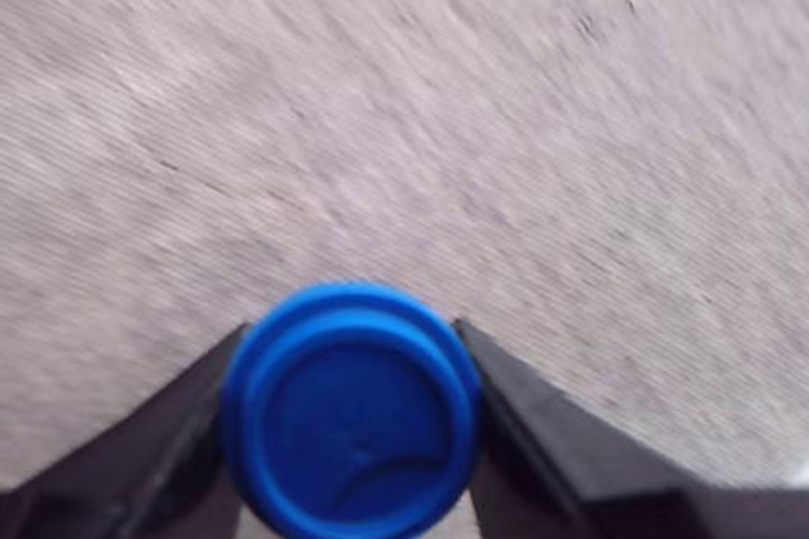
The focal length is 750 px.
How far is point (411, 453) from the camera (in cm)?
9.8
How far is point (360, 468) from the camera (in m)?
0.10
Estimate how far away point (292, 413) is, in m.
0.10
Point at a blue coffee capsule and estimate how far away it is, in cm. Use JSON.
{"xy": [352, 416], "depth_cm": 9.8}
